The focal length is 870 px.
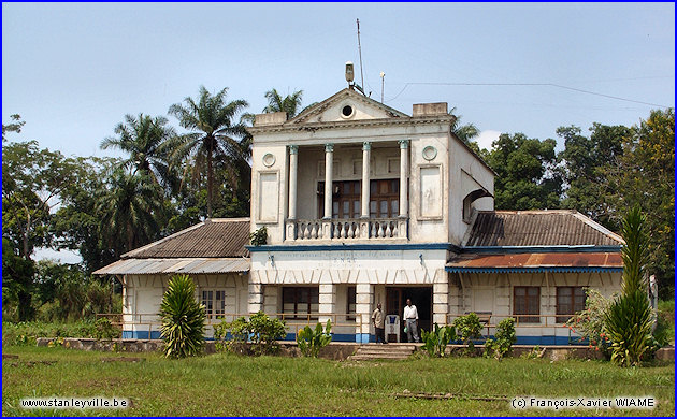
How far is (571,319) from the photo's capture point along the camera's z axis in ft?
75.1

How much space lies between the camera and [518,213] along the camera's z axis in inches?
1128

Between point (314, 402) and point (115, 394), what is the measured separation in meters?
3.54

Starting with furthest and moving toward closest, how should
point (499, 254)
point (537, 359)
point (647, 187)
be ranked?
point (647, 187) > point (499, 254) > point (537, 359)

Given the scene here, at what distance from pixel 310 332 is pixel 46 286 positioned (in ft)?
95.7

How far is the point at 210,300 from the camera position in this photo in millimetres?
28453

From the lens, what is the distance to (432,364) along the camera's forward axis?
2014cm

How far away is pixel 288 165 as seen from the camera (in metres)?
27.0

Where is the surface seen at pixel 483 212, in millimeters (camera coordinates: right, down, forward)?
(4870, 91, 29328)

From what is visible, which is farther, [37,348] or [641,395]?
[37,348]

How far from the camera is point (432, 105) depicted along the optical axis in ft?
83.6

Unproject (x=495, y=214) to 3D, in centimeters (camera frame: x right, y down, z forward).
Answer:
(524, 16, 2898)

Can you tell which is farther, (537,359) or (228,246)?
(228,246)

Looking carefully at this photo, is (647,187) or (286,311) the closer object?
(286,311)

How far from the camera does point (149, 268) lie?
2809cm

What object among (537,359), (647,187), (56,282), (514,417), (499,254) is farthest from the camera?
(56,282)

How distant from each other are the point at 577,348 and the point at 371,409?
1004 cm

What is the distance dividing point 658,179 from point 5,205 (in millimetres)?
34452

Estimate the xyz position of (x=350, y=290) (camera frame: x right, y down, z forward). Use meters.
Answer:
(0.38, 2.50, 26.83)

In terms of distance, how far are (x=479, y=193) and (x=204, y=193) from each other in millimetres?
26329

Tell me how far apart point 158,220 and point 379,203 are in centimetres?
2078

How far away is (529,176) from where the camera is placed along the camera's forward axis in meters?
49.0

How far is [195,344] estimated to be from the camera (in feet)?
74.3
